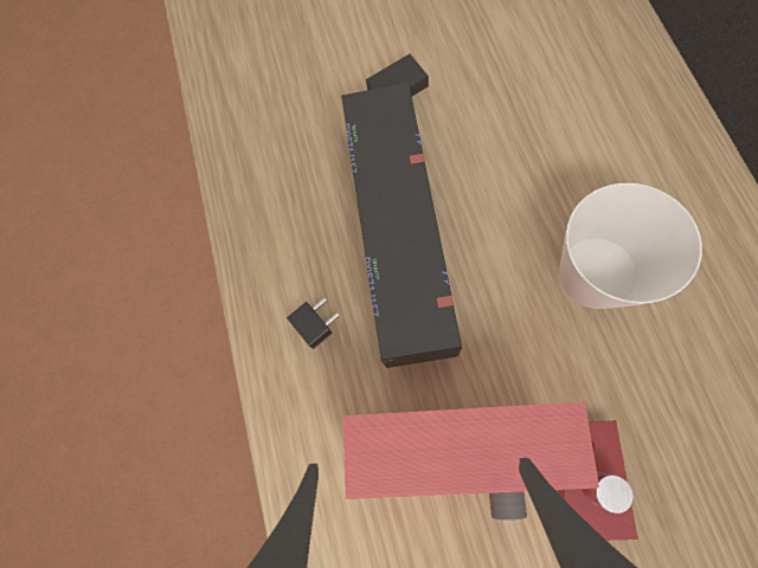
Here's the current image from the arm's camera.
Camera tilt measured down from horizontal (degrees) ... 73°
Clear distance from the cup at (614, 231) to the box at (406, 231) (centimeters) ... 9.3 centimeters
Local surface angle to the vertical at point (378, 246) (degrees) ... 90°
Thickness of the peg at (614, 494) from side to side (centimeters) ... 2.4 centimeters
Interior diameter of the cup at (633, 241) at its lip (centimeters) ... 9.4 centimeters
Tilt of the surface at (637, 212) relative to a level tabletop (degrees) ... 79°
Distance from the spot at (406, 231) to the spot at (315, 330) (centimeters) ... 12.1 centimeters
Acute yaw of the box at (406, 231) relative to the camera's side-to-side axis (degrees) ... 82°
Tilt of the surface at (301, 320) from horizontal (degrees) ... 0°
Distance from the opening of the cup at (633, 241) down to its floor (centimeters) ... 7.7 centimeters
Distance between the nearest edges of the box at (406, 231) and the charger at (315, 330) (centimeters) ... 3.5 centimeters
